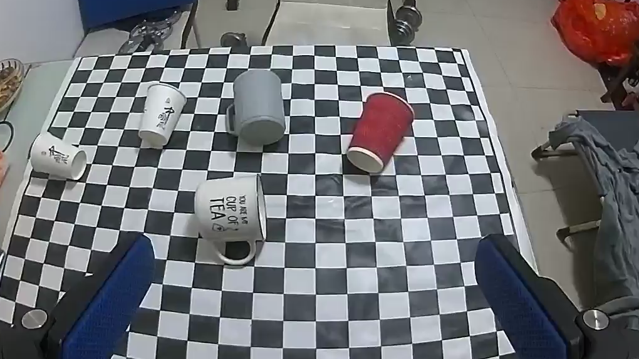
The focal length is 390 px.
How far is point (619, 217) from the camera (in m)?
1.08
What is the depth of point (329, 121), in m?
0.71
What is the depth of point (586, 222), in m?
1.37
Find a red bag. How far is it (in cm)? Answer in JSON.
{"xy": [600, 29], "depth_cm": 179.8}
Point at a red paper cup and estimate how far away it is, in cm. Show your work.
Location: (384, 122)
Edge pixels: (365, 171), (395, 96)
Size in pixels = sqrt((395 - 365)^2 + (171 - 96)^2) = 81 px
Physical size ≈ 13.3 cm
Depth = focal length * physical size / size in pixels = 390 * 13.3 / 81 = 64.0 cm
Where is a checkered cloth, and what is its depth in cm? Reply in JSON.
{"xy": [360, 314], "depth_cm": 50.1}
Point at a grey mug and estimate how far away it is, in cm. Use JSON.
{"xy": [255, 116], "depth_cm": 60.6}
